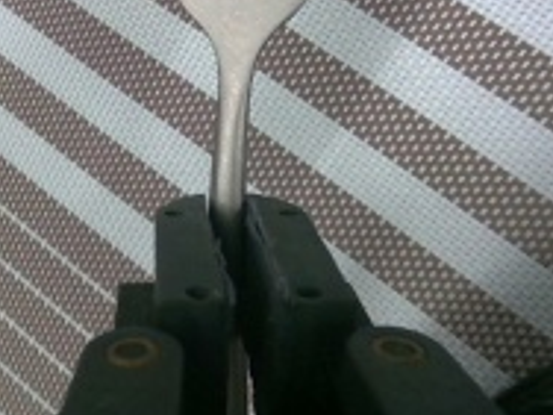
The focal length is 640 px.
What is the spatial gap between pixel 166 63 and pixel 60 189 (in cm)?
4.4

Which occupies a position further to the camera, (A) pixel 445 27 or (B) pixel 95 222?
(B) pixel 95 222

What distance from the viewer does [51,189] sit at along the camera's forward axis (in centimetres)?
16.6

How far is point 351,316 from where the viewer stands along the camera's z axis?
0.247 ft

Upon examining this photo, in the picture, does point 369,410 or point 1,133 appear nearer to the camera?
point 369,410

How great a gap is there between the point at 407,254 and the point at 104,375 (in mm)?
98

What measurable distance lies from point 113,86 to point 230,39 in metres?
0.08

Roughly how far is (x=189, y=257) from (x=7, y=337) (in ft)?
0.37

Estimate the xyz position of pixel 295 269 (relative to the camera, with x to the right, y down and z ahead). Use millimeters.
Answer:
(2, 8, 81)

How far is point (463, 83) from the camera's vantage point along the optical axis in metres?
0.14

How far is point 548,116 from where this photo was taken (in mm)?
141

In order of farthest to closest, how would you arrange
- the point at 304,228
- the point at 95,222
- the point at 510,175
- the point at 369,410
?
the point at 95,222 → the point at 510,175 → the point at 304,228 → the point at 369,410

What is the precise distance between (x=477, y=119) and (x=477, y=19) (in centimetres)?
2.1

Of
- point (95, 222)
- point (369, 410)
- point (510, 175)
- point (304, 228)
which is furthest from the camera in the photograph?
point (95, 222)

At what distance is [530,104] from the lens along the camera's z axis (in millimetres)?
141

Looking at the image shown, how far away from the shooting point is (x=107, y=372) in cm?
6.3

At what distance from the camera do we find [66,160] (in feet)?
0.54

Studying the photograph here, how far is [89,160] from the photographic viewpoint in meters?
0.16

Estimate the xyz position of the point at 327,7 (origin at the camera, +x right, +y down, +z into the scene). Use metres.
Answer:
(0.011, -0.045, 0.148)

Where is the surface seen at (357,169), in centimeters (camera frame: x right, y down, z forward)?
(1.8, -0.9, 15.0)

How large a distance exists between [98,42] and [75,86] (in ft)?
0.04

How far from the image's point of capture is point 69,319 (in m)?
0.17
